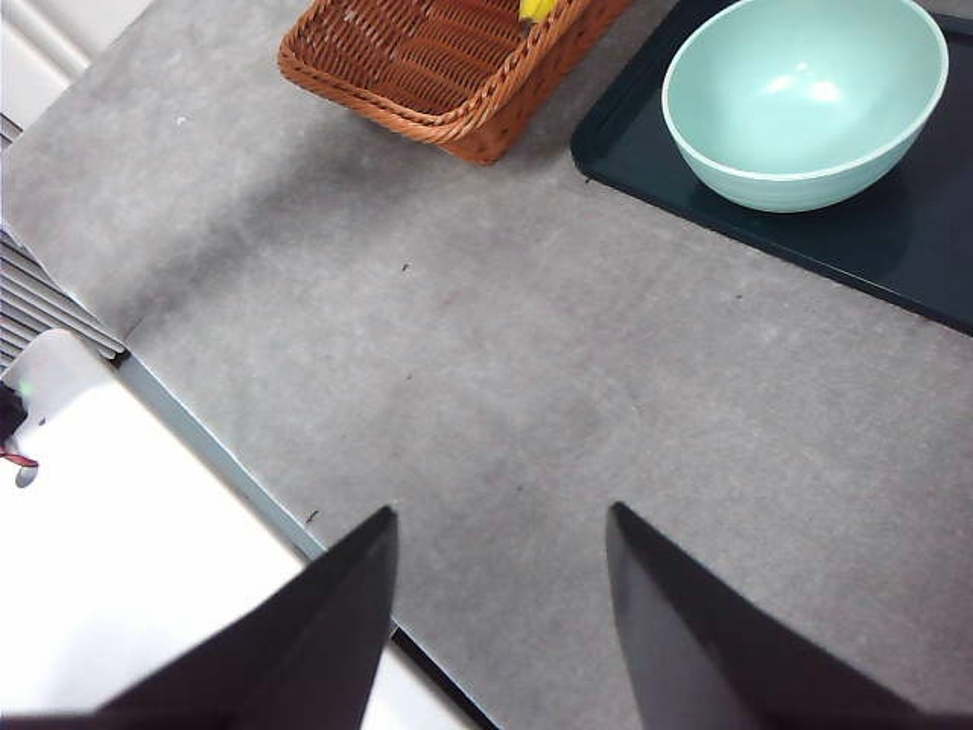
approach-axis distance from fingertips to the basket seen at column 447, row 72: 41 cm
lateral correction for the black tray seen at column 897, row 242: right
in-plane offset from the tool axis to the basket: left by 4 cm / up by 9 cm
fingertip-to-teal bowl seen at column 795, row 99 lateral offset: right by 16 cm
